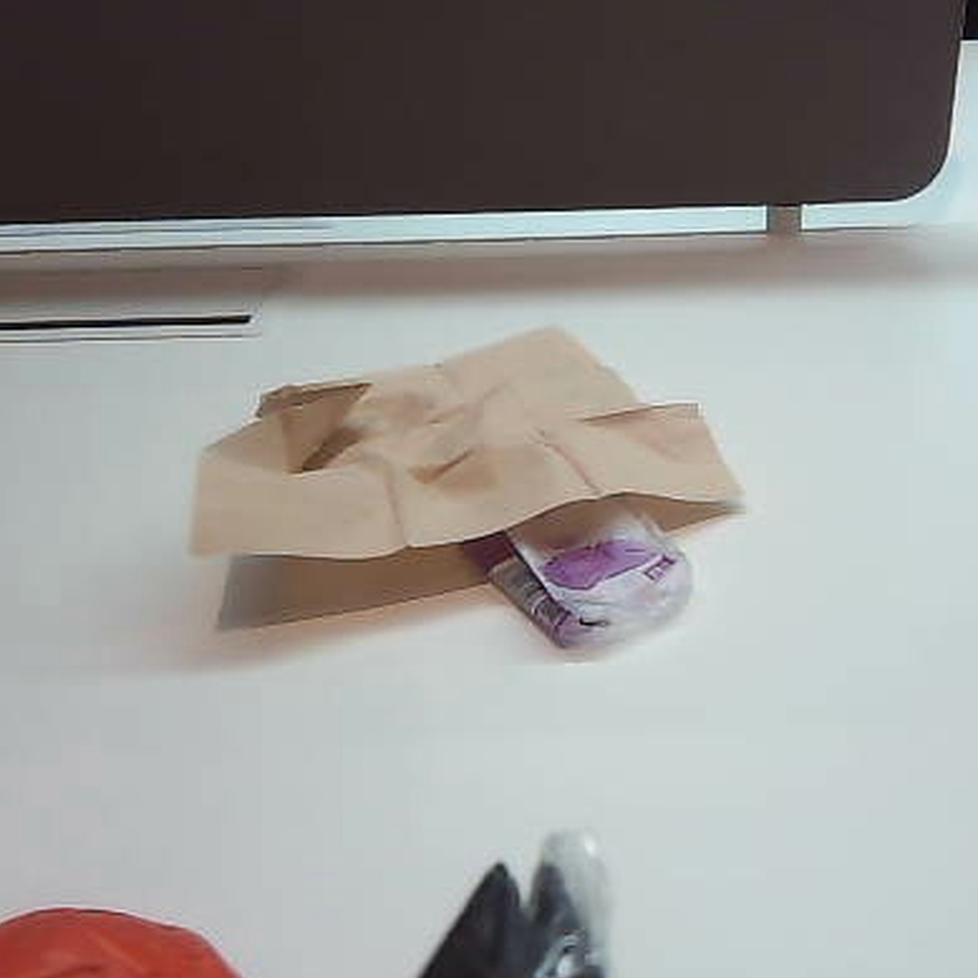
Input: Along the direction of approach, how far does the crumpled tan paper wrapper seen at (452, 472) lie ahead of the tips? Roughly is fine.
Output: 30 centimeters
Input: so is the crumpled tan paper wrapper seen at (452, 472) left of the tool tip or what
Reply YES or NO.
Output: YES
